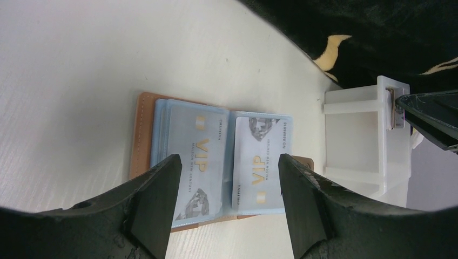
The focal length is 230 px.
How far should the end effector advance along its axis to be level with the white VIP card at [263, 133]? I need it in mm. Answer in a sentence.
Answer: Counting only the direction the gripper points, the white VIP card at [263, 133] is ahead of the jaw tips by 56mm.
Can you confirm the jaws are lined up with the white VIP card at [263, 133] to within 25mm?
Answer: No.
